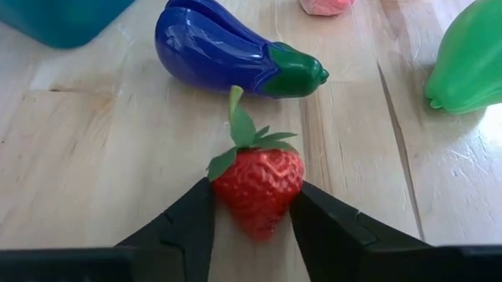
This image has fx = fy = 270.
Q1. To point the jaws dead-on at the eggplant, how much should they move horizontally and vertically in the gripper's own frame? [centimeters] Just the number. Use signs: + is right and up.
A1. -1.0, 4.9

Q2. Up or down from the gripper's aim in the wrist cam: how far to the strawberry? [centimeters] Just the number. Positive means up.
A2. 1.1

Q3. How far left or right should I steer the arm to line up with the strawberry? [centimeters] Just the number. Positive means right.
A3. -0.2

